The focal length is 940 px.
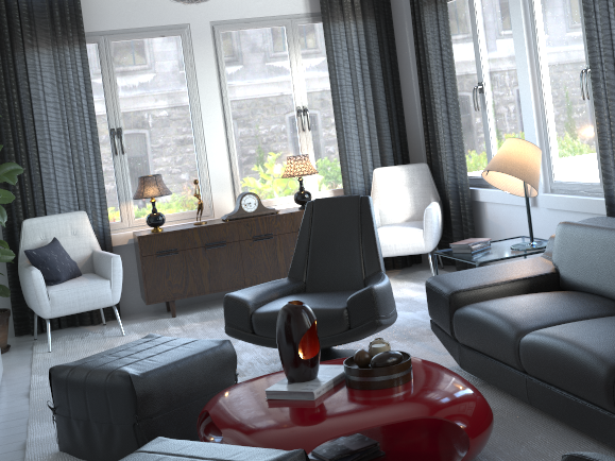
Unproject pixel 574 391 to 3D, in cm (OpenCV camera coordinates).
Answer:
(93, 56, 331)

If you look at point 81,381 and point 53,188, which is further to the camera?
point 53,188

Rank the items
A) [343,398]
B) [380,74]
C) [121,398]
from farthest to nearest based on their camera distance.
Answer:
1. [380,74]
2. [121,398]
3. [343,398]

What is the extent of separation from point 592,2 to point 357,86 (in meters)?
2.69

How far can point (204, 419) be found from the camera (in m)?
3.69

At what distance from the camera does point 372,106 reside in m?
7.30

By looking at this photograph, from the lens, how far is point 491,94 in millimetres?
6493

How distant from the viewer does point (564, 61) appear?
217 inches

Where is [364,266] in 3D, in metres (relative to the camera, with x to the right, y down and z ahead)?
(0.30, 0.19, 4.98)

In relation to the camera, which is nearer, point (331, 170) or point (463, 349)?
point (463, 349)

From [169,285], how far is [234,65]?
1758mm

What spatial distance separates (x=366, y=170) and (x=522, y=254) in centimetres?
255

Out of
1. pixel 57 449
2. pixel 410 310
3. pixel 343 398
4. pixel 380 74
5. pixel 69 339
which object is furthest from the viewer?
pixel 380 74

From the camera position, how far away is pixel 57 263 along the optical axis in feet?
20.7

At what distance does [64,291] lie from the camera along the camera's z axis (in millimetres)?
6149

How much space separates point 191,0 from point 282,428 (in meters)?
3.20

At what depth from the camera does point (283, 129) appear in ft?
23.9

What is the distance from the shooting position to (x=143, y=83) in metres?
6.99

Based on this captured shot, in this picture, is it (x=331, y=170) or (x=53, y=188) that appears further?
(x=331, y=170)

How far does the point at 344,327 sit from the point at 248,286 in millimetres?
2395

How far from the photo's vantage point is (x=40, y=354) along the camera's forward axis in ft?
20.0

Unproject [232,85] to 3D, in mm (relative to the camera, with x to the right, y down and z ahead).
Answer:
(-576, -1108, 7162)

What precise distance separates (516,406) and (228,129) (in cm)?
393
